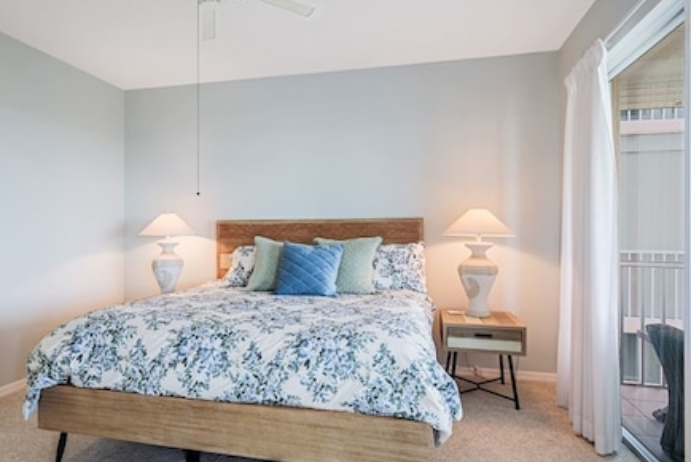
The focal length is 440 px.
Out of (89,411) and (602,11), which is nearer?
(89,411)

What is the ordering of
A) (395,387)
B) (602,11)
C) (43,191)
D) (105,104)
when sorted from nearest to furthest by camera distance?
(395,387)
(602,11)
(43,191)
(105,104)

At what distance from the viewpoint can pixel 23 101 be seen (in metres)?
3.14

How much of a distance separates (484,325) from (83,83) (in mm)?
3921

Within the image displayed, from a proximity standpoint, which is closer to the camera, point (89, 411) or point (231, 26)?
point (89, 411)

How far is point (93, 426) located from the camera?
1.99m

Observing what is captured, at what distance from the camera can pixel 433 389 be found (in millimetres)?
1817

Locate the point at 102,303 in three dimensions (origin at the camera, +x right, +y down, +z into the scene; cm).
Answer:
(-236, 70, 401)

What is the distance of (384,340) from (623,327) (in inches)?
64.6

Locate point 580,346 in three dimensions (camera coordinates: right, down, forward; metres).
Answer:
(1.41, 0.70, 2.81)

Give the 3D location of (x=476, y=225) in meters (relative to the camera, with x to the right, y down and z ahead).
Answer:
(0.96, -0.04, 3.37)

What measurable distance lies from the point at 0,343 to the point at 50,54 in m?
2.31

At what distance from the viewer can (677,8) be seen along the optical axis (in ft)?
7.16

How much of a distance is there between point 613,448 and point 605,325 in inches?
25.3

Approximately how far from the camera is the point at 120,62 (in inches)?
142

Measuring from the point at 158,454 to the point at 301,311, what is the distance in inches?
43.3

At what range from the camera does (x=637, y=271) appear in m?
2.65

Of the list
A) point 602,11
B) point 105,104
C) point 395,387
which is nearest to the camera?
point 395,387

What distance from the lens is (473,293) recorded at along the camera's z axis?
337 centimetres

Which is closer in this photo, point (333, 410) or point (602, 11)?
point (333, 410)

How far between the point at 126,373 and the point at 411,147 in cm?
285

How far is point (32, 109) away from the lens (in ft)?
10.6

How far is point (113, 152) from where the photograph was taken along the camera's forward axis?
13.7 ft
